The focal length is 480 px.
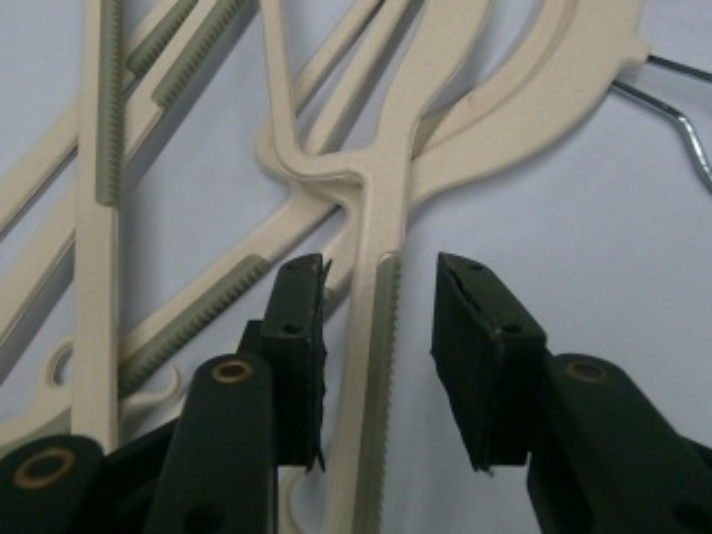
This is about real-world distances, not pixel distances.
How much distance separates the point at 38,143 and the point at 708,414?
0.677 ft

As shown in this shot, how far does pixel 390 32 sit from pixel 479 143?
4.9 centimetres

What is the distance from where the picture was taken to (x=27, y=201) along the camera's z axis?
0.477 feet

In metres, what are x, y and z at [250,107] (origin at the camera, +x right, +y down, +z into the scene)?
(-0.033, -0.050, 0.150)

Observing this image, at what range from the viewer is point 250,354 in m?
0.073

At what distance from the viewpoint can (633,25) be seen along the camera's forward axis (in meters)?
0.147

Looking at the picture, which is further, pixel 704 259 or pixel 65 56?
pixel 65 56

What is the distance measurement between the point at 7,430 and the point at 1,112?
103 mm

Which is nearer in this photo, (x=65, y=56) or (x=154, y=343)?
(x=154, y=343)

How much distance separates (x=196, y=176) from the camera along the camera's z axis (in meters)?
0.146

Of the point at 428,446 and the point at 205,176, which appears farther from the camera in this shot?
the point at 205,176

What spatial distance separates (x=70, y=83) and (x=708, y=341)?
20.5cm

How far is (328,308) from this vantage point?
0.391 feet

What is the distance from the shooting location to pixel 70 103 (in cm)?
15.3

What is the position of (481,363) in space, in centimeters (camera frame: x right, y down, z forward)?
(2.0, 1.5, 7.8)

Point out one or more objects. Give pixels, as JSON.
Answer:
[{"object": "hanger", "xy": [374, 334]}]

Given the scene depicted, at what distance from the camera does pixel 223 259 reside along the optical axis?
13.7cm

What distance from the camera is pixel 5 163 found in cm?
15.0
